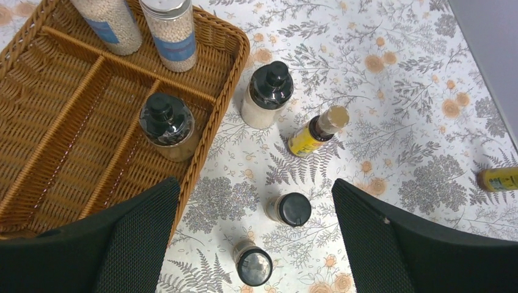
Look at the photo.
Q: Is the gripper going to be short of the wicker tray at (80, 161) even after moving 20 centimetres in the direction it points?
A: No
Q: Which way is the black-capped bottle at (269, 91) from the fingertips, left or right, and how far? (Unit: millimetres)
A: Right: 13 millimetres
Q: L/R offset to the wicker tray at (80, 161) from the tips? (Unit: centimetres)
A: Left: 26.0 centimetres
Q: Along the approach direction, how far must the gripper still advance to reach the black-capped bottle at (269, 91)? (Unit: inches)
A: ~7.5 inches
